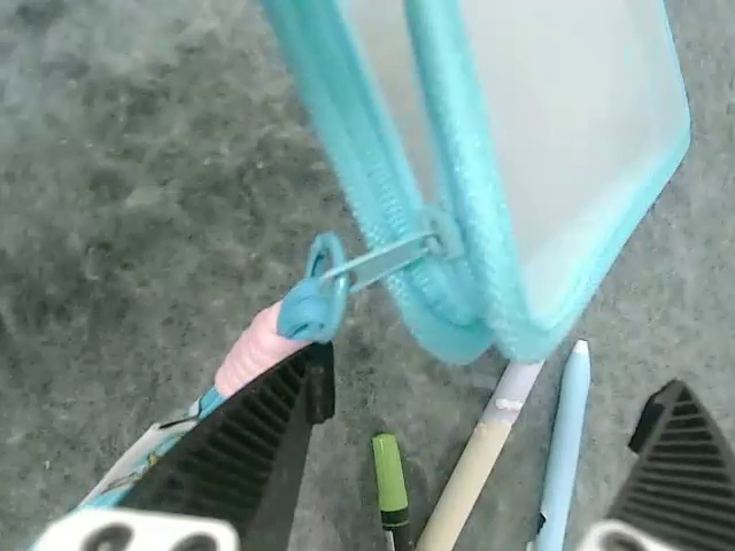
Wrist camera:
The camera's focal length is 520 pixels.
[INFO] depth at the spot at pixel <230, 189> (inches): 6.8
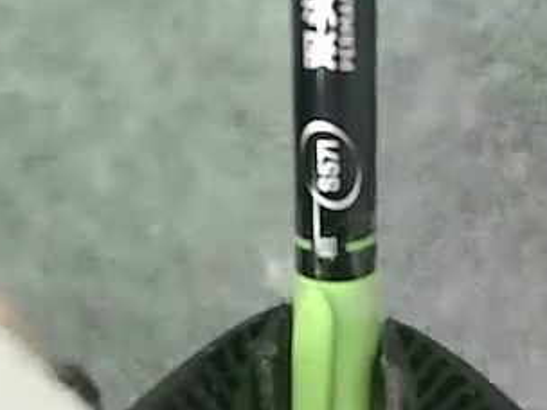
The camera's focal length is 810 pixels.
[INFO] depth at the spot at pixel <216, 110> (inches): 7.7
